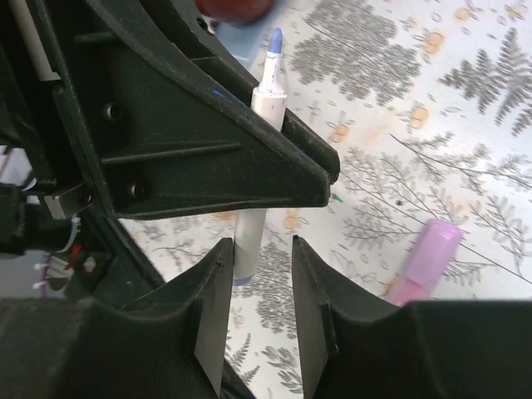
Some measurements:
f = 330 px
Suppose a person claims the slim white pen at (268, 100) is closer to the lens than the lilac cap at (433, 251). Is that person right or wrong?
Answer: right
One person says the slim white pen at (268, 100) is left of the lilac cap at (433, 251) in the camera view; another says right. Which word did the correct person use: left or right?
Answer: left
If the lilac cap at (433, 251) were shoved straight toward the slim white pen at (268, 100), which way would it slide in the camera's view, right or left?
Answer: left
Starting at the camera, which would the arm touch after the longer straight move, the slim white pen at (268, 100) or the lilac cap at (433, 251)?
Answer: the lilac cap
